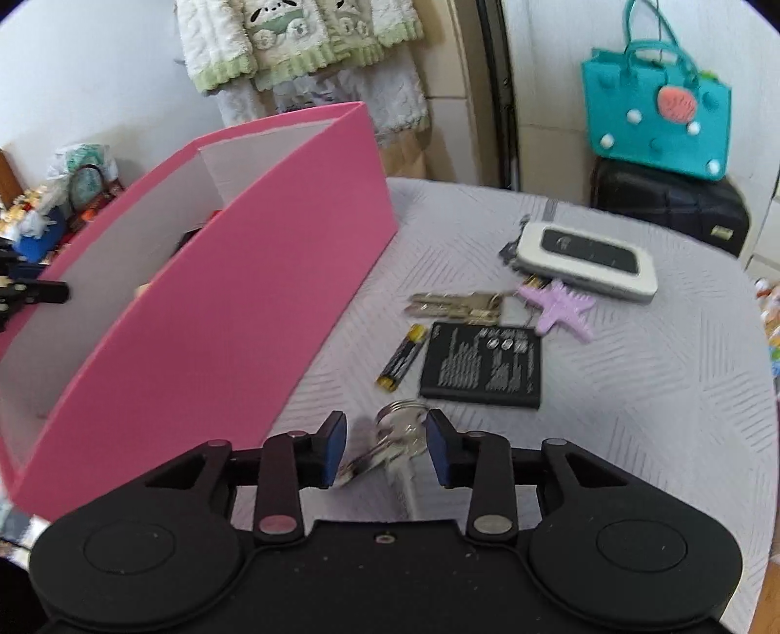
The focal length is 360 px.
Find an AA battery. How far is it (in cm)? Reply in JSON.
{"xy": [401, 355], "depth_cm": 20.5}
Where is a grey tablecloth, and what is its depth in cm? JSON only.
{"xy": [633, 390], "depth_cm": 16.2}
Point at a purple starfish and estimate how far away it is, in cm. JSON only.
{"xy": [560, 304], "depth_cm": 19.8}
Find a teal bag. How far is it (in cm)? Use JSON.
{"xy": [653, 116], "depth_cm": 42.6}
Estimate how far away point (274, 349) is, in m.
0.190
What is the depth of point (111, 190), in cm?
85.0
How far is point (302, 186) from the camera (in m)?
0.179
